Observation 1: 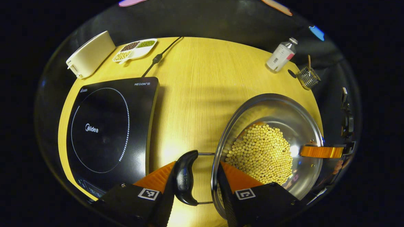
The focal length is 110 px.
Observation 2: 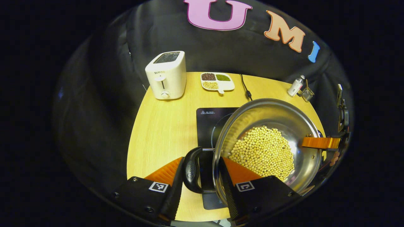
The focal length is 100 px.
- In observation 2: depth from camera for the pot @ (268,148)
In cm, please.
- ~19.1 centimeters.
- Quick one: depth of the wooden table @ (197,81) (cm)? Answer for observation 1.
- ~24.3 centimeters.
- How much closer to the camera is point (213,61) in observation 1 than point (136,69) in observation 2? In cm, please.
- 15.8 centimeters.
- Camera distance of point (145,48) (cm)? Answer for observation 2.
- ~35.9 centimeters.
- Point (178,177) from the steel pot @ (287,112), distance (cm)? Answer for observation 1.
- ~22.4 centimeters.
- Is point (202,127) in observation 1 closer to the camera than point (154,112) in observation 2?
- Yes.
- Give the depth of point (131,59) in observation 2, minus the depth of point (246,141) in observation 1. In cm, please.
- 18.2 centimeters.
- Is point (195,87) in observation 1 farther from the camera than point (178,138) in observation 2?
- No.
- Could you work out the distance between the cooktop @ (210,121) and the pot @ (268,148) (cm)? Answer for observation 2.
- ~18.0 centimeters.
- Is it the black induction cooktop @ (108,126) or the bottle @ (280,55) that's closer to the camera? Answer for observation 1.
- The black induction cooktop.
